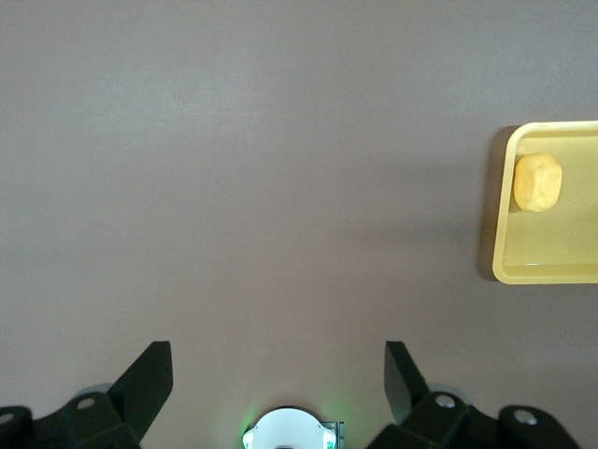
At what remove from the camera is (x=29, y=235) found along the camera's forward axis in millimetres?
660

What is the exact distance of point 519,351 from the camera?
0.671m

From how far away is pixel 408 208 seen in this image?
60.9 centimetres

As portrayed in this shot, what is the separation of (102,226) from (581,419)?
0.982 metres

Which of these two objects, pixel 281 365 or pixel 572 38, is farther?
pixel 281 365

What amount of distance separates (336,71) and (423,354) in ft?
1.729

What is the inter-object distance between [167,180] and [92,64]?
21.2 centimetres

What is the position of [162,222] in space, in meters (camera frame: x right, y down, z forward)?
(-0.247, -0.011, 0.639)

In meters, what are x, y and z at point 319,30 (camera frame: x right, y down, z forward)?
(0.026, -0.297, 0.540)

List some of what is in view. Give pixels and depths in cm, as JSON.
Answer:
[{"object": "tray", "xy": [551, 262], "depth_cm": 62.2}, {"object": "potato", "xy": [537, 182], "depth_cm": 54.2}]

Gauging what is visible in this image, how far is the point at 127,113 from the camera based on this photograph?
1.934 ft

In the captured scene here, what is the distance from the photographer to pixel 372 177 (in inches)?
23.53

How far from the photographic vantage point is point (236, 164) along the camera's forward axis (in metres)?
0.603

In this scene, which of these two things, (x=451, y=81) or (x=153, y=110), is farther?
(x=153, y=110)

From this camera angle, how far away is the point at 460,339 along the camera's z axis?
2.200ft

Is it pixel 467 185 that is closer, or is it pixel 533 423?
pixel 533 423

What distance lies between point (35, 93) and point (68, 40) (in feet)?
0.345

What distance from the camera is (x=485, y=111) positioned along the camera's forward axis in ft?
1.839
